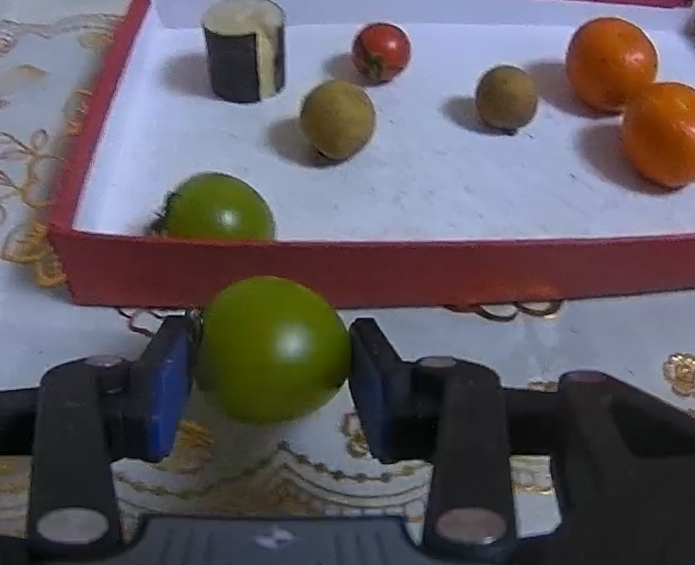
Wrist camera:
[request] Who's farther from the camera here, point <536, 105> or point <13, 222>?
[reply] point <536, 105>
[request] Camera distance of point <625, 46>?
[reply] 26.8cm
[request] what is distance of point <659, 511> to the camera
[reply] 6.6cm
